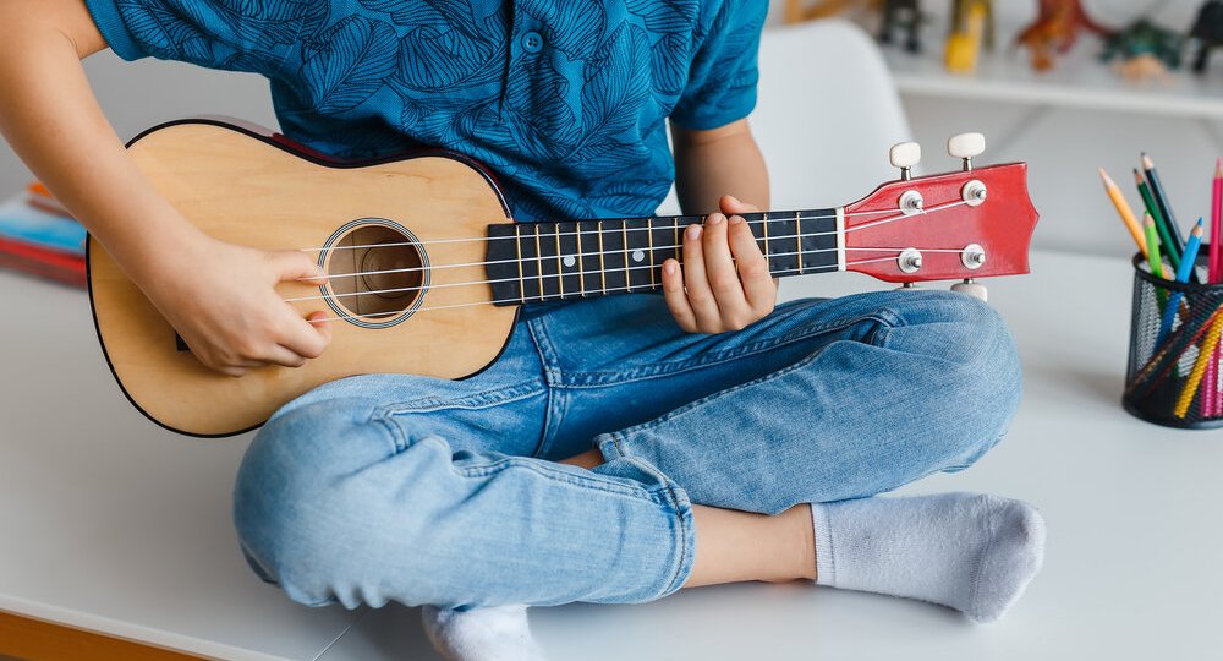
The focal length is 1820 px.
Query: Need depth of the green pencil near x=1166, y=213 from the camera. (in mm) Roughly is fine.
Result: Approx. 1160mm.
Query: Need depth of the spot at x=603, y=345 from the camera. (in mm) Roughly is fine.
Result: Approx. 1067mm.
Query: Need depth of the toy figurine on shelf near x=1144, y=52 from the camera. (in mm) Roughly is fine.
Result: Approx. 1600mm.
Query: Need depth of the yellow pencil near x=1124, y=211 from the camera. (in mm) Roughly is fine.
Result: Approx. 1164mm.
